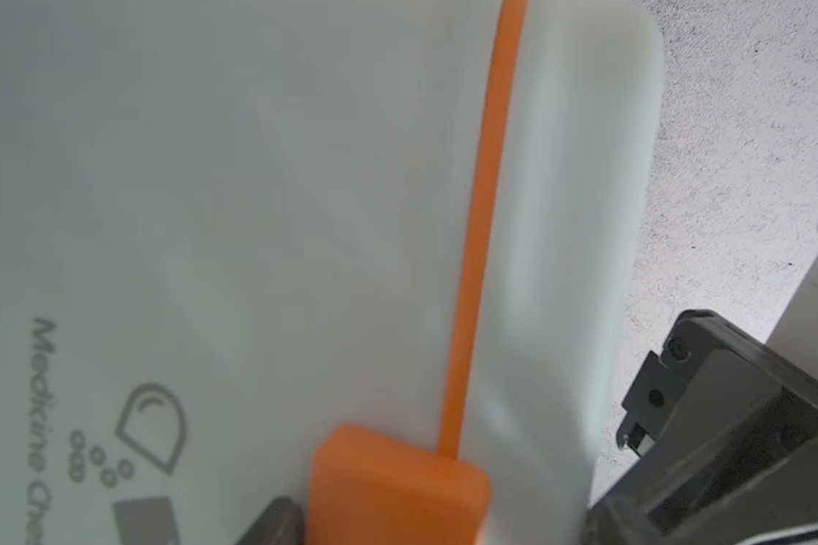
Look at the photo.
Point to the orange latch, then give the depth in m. 397,532, 0.077 metres
